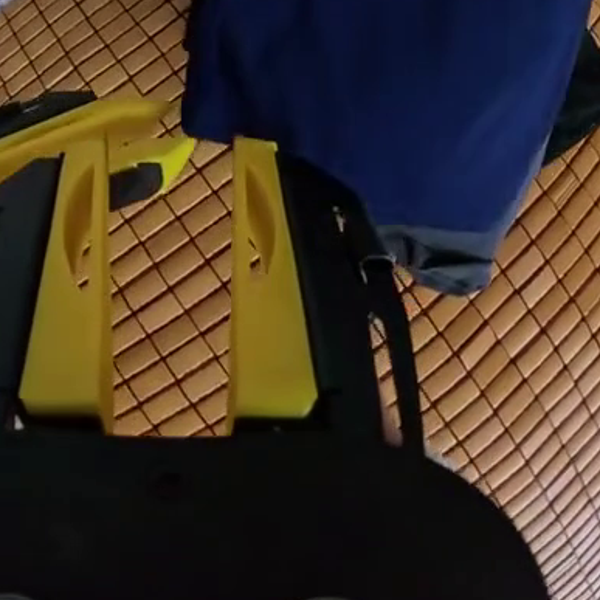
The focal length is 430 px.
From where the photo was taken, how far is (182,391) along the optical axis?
38.6 cm

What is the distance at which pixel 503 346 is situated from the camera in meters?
0.41

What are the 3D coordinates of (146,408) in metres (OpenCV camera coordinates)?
(-0.131, 0.104, 0.387)

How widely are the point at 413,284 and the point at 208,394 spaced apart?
0.20 metres

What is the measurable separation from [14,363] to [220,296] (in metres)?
0.32

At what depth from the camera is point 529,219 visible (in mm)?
404

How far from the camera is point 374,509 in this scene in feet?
0.19

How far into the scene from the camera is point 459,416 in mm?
414

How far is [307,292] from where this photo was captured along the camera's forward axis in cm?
8.3

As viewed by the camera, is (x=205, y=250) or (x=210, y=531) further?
(x=205, y=250)

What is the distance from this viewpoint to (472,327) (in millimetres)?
409

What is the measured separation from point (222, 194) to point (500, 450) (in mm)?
365

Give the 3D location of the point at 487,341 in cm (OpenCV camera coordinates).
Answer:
(17.5, 4.7, 41.1)

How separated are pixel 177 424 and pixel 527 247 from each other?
1.170ft

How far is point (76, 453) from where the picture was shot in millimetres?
52

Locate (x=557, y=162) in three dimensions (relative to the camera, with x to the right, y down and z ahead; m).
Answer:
(0.265, -0.112, 0.399)

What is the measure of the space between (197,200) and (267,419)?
337 mm

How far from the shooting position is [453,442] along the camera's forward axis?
1.363ft

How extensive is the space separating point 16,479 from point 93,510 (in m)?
0.01

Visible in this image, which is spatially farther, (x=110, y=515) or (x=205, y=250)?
(x=205, y=250)
